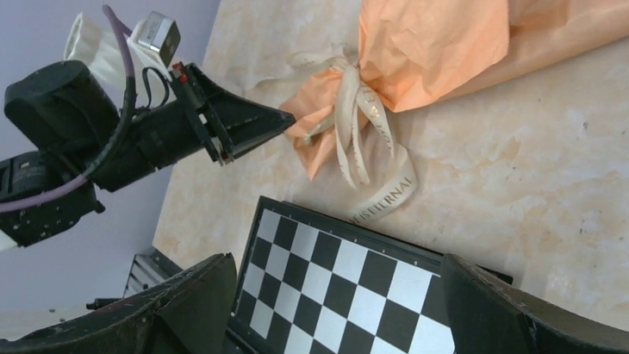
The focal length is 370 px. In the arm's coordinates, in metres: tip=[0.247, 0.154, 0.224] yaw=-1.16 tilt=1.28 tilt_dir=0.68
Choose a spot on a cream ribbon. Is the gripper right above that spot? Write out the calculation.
Cream ribbon: at (358, 98)
Where the gripper would land: (507, 294)
Gap right in the picture ≈ -0.104 m
Gap up in the picture ≈ 0.197 m
Picture right, in the arm's axes = (cos(yaw), sin(yaw)) = (cos(-1.16), sin(-1.16)) = (0.399, -0.917)
Picture up, in the arm's axes = (-sin(yaw), cos(yaw)) = (0.917, 0.399)
Move = gap right * picture right + gap up * picture up = -0.104 * (0.399, -0.917) + 0.197 * (0.917, 0.399) = (0.139, 0.174) m
Goal = tip + move = (0.247, 0.154) + (0.139, 0.174) = (0.386, 0.328) m
Length of the move = sqrt(0.139^2 + 0.174^2) = 0.223 m
Lined up (within 0.02 m)? 0.223 >= 0.02, so no
